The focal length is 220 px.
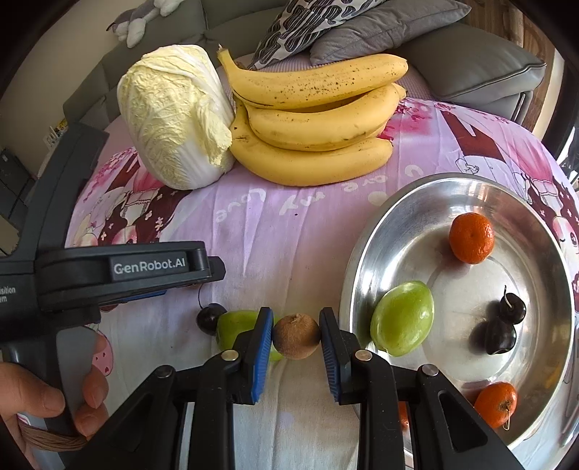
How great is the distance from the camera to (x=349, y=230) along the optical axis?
7.08 inches

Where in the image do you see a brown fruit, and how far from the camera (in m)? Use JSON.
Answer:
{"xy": [296, 336], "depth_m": 0.098}

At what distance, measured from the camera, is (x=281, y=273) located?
0.177 metres

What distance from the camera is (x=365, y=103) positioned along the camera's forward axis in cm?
16.5

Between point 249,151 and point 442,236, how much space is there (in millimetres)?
193

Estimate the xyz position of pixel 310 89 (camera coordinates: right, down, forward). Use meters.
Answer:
(0.014, -0.143, 0.152)

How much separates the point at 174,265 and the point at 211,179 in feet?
0.534

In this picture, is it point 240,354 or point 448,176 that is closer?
point 240,354

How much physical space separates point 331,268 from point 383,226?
0.051m

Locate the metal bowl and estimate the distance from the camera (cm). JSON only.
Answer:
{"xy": [366, 253], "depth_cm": 13.9}

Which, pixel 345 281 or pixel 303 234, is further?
pixel 303 234

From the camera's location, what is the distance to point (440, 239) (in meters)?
0.159

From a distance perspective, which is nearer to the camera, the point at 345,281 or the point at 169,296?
the point at 345,281

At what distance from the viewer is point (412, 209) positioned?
15.5cm

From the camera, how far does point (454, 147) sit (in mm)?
199

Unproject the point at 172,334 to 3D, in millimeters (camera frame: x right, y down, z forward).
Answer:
(-110, 73, 172)

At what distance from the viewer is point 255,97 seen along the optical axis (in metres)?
0.157

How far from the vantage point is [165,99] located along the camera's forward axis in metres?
0.121

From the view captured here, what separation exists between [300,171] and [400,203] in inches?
3.82
